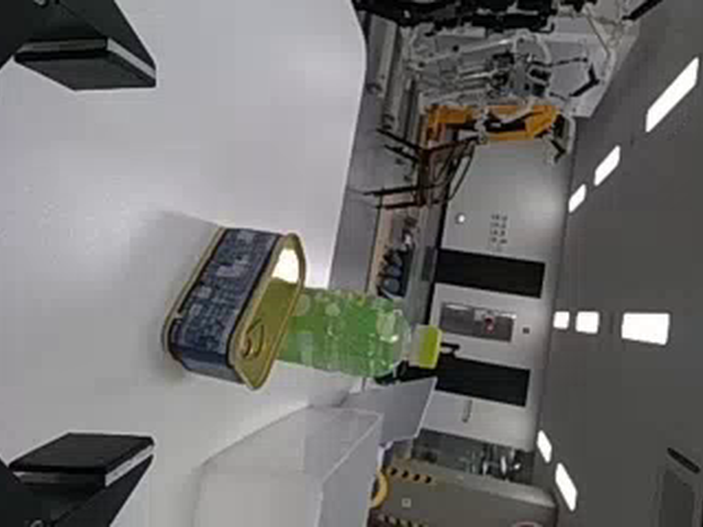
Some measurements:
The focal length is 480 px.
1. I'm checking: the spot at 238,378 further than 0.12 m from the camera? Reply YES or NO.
YES.
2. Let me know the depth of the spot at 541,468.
8.983 m from the camera.
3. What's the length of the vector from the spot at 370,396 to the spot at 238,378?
approx 0.969 m
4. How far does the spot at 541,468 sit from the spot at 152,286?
I get 10.314 m.
